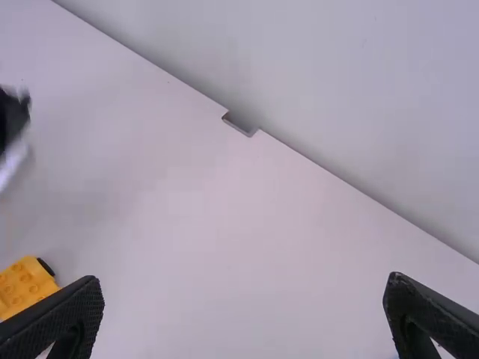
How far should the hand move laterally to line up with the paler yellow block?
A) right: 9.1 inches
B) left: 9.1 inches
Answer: B) left: 9.1 inches
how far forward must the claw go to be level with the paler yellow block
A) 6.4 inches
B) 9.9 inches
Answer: A) 6.4 inches
